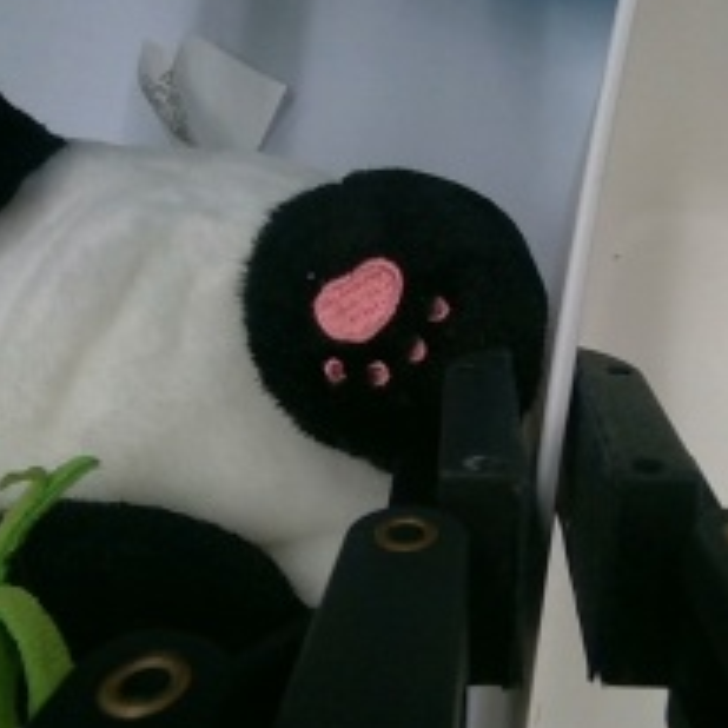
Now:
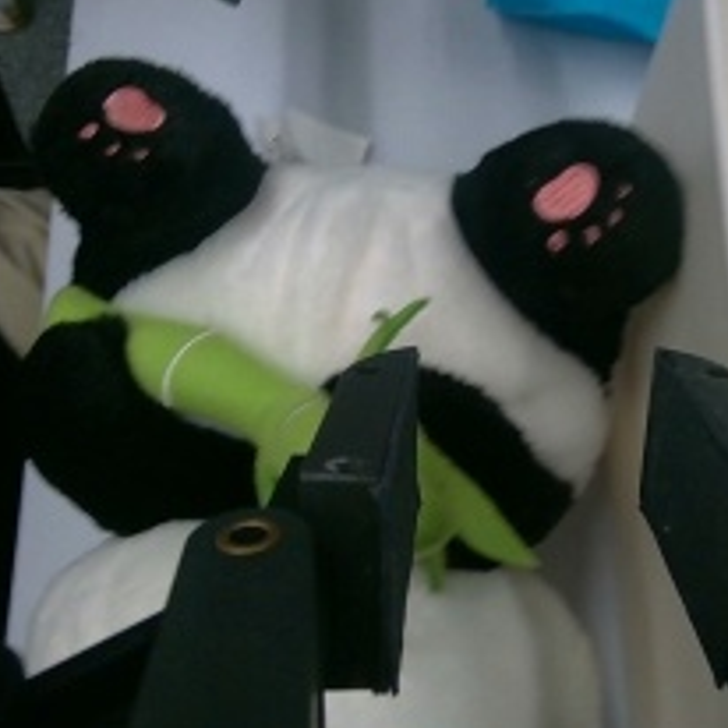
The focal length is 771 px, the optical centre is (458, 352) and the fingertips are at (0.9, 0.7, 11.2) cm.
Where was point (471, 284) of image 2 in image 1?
[249, 384]
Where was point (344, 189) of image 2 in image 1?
[121, 208]
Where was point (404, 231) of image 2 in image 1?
[183, 287]
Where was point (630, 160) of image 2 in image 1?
[458, 266]
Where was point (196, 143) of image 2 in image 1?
out of view
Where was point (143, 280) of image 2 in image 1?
out of view
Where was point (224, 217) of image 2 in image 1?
out of view
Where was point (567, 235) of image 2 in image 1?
[346, 366]
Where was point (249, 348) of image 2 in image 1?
out of view
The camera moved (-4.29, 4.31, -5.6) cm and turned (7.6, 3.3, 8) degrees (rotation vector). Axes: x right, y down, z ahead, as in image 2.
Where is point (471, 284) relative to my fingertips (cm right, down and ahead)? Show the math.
Match in image 1: (249, 384)
Lens distortion: small
Corrected for the turn = (249, 384) rotated by (-7.6, -3.3, -8) degrees = (211, 522)
Disparity in x = 211 - 471 = -260 px
Pixels from centre = 211 - 458 = -247 px
Depth = (focal length × move right - pixels from centre × move ahead) / disparity = (771 × (-4.29) - (-247) × (-5.6)) / (-260) = (-3307.59 - 1383.2) / (-260) = -4690.79 / (-260) = 18.0 cm
Right of the camera = (x - centre x) × depth / focal length = (471 - 458) × 18.0 / 771 = 0.3 cm
Down from the camera = (y - centre y) × depth / focal length = (284 - 352) × 18.0 / 771 = -1.6 cm
From the fingertips = (right, down, depth) - fingertips = (0.3, -1.6, 18.0) - (0.9, 0.7, 11.2) = (-0.6, -2.3, 6.8) cm
Between the fingers? no
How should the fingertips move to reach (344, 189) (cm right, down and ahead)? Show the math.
Match in image 1: (121, 208)
Lens distortion: small
Corrected for the turn = (121, 208) rotated by (-7.6, -3.3, -8) degrees = (61, 361)
Disparity in x = 61 - 344 = -283 px
Pixels from centre = 61 - 458 = -397 px
Depth = (focal length × move right - pixels from centre × move ahead) / disparity = (771 × (-4.29) - (-397) × (-5.6)) / (-283) = (-3307.59 - 2223.2) / (-283) = -5530.79 / (-283) = 19.5 cm
Right of the camera = (x - centre x) × depth / focal length = (344 - 458) × 19.5 / 771 = -2.9 cm
Down from the camera = (y - centre y) × depth / focal length = (189 - 352) × 19.5 / 771 = -4.1 cm
From the fingertips = (right, down, depth) - fingertips = (-2.9, -4.1, 19.5) - (0.9, 0.7, 11.2) = (-3.8, -4.8, 8.3) cm
Between the fingers? no
